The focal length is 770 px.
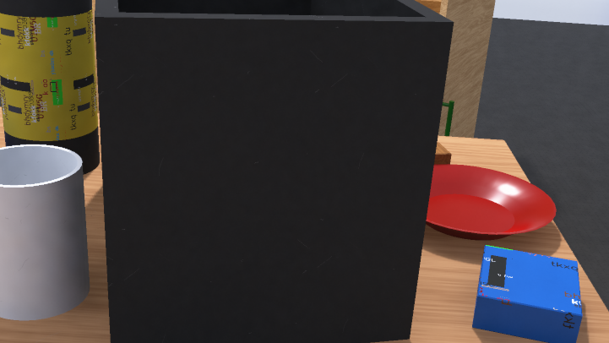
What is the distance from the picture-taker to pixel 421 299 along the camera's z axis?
1.904 feet

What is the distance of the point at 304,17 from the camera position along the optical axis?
1.418 ft

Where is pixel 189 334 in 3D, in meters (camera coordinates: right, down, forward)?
(-0.073, 0.103, 0.489)

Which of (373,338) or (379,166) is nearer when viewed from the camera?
(379,166)

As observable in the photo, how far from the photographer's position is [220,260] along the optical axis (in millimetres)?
473

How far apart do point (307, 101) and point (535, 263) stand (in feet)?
0.82

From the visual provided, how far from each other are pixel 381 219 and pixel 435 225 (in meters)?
0.19

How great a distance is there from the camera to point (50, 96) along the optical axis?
707 millimetres

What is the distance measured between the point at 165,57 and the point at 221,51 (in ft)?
0.10

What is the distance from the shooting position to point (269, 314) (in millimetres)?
497

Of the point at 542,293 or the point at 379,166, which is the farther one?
the point at 542,293

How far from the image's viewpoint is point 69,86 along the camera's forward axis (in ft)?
2.34

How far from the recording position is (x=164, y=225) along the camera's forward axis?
0.46 meters

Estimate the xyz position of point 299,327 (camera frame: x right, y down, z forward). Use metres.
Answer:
(-0.003, 0.103, 0.507)

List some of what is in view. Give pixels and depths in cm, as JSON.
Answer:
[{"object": "mug", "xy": [28, 230], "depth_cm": 50.0}, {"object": "plate", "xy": [485, 204], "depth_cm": 73.9}, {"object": "box", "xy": [529, 296], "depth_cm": 54.0}]

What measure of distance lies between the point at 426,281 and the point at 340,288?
127mm

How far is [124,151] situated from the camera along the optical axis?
432 millimetres

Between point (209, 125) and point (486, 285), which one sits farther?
point (486, 285)
